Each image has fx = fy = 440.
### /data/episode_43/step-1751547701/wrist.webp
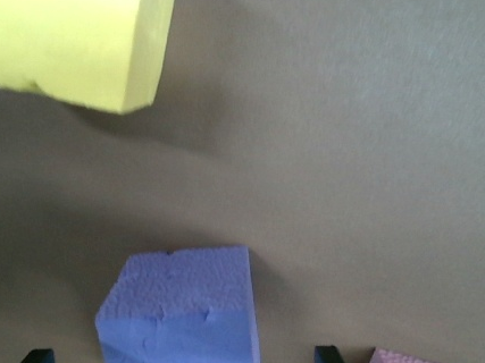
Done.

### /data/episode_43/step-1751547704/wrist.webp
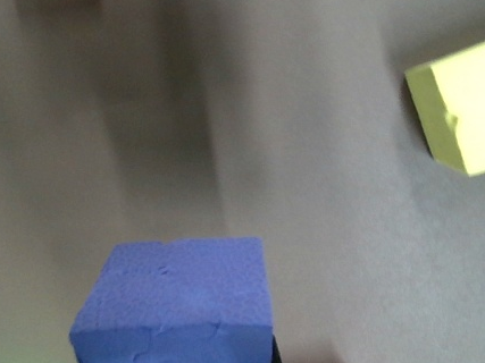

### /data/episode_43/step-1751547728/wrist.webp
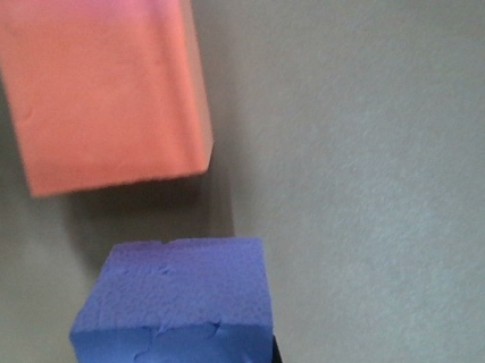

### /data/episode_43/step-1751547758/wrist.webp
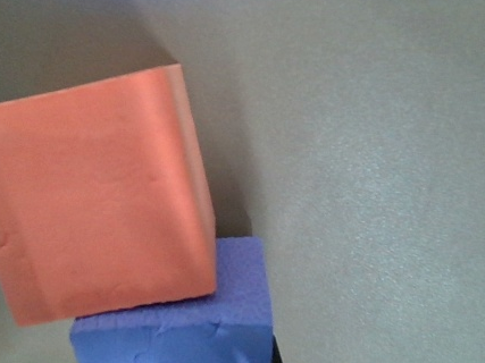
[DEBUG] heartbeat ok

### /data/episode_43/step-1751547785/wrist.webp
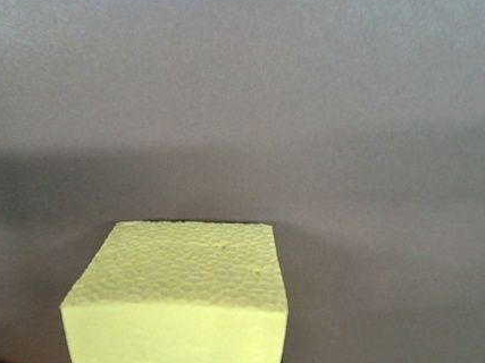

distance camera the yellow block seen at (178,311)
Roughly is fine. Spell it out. one hundred six millimetres
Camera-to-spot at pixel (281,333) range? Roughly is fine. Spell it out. one hundred nine millimetres
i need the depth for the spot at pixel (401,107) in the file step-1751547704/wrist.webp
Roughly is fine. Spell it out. two hundred eighty millimetres
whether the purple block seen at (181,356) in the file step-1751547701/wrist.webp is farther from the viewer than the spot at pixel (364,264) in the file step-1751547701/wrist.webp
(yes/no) no
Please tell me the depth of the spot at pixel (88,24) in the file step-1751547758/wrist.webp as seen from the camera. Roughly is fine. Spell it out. one hundred fifty-three millimetres
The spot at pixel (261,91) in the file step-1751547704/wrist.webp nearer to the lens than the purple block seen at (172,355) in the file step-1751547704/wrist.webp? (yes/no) no
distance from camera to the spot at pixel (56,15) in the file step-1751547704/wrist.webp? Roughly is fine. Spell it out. two hundred ninety-three millimetres
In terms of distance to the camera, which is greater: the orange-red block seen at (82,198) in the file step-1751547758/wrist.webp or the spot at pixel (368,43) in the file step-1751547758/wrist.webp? the spot at pixel (368,43) in the file step-1751547758/wrist.webp
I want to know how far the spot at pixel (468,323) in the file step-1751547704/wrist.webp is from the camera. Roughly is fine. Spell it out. two hundred ninety-nine millimetres
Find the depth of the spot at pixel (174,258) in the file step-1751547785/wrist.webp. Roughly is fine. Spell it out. one hundred thirty-two millimetres
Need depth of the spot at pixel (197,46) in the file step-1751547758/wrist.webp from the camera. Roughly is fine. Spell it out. one hundred fifty-seven millimetres
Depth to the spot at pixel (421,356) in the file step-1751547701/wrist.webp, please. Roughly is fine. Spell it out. two hundred twenty-four millimetres
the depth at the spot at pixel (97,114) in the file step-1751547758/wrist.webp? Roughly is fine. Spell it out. one hundred five millimetres
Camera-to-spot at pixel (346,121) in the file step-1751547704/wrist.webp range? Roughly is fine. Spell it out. two hundred eighty-five millimetres
